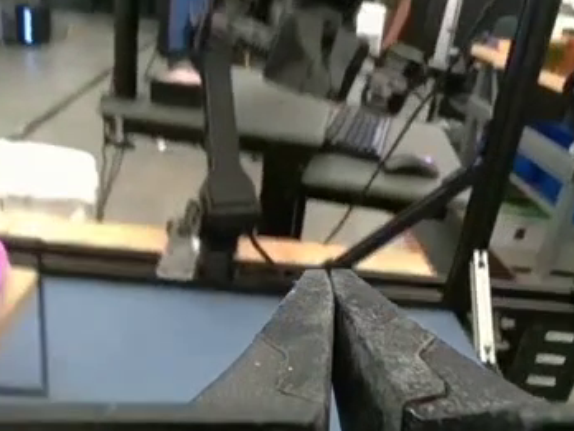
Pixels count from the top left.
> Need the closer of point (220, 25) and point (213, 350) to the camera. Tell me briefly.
I'd say point (220, 25).
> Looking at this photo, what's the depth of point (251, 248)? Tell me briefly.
It's 843 mm away.
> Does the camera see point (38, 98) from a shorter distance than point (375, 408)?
no
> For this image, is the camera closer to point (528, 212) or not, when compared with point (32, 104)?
yes
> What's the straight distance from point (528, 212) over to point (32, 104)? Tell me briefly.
Roughly 3390 mm in a straight line.
